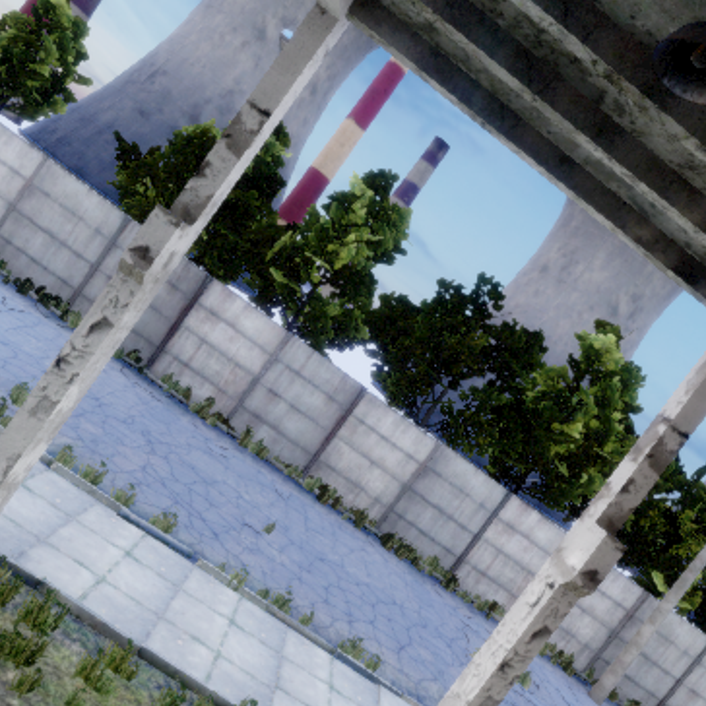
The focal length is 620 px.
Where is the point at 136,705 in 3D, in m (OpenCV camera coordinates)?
(-2.51, 4.14, 7.20)

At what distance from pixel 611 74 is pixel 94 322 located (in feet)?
18.0

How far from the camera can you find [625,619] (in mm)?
20604

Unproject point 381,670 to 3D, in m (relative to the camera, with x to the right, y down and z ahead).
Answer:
(0.57, 6.23, 11.77)

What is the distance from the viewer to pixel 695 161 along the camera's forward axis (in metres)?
5.62

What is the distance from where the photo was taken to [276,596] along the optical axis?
37.4 feet

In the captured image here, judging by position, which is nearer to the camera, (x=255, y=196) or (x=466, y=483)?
(x=466, y=483)

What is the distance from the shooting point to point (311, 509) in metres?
18.4

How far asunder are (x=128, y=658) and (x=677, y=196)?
26.0 ft

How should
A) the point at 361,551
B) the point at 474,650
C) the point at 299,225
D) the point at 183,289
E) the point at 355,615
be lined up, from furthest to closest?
the point at 299,225
the point at 183,289
the point at 361,551
the point at 474,650
the point at 355,615

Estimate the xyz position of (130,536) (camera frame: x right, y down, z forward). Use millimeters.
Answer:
(-3720, 3135, 10581)

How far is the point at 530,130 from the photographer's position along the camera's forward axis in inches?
273

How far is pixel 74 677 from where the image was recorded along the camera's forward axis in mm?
7018

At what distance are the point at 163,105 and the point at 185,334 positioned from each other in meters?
72.3

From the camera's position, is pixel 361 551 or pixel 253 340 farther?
pixel 253 340

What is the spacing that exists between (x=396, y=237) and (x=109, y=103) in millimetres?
73644

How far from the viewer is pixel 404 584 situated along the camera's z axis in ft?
57.2

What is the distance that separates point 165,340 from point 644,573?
70.7ft

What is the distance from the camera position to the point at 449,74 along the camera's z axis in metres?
6.91

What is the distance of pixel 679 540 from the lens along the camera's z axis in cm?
2213

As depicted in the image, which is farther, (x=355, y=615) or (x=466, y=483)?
(x=466, y=483)

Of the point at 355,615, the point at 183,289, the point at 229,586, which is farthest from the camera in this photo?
the point at 183,289

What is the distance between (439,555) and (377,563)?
12.4 feet
